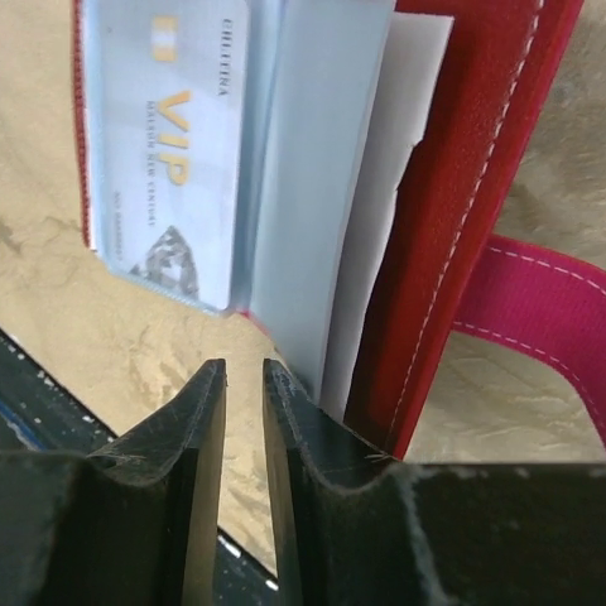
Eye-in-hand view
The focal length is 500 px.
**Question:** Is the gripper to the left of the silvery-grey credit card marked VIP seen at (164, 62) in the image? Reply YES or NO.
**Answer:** NO.

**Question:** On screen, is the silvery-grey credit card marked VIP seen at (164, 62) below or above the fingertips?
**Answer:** Above.

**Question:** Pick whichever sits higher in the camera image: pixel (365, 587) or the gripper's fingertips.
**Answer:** The gripper's fingertips.

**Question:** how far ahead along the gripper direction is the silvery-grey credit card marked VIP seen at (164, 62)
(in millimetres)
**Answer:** ~59 mm.

